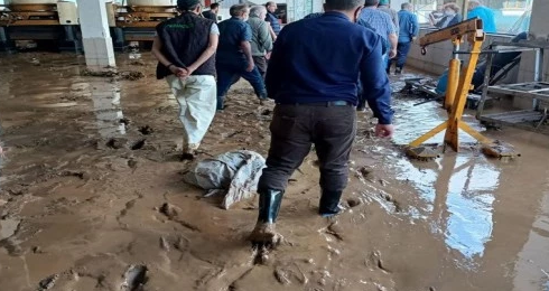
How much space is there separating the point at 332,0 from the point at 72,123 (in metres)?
4.15

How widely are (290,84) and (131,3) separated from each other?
1155cm

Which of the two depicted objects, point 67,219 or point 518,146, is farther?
point 518,146

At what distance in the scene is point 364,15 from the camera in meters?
5.81

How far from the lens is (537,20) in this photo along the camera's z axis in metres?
5.54

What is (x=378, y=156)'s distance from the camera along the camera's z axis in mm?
4259

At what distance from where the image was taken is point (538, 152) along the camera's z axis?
4.33 meters

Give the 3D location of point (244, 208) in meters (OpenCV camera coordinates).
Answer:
(-0.21, 0.45, 3.10)

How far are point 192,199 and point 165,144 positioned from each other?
1.49 metres

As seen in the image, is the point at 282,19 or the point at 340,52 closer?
the point at 340,52

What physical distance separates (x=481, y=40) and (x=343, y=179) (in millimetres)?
2057

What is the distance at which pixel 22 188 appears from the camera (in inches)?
135

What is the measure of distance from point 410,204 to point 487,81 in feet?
9.27

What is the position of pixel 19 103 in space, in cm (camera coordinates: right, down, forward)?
(-395, -65, 664)

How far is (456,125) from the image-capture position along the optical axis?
4269 millimetres

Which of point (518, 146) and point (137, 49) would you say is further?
point (137, 49)

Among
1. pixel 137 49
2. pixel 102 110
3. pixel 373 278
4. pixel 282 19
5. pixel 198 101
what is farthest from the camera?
pixel 282 19

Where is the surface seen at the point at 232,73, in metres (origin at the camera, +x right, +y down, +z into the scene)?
(-0.56, -0.96, 5.67)

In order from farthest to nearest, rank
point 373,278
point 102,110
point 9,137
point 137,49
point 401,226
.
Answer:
1. point 137,49
2. point 102,110
3. point 9,137
4. point 401,226
5. point 373,278

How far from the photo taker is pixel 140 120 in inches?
220

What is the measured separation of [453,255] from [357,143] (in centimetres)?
220

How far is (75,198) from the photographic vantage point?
10.7 ft

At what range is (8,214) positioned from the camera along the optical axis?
9.84 ft
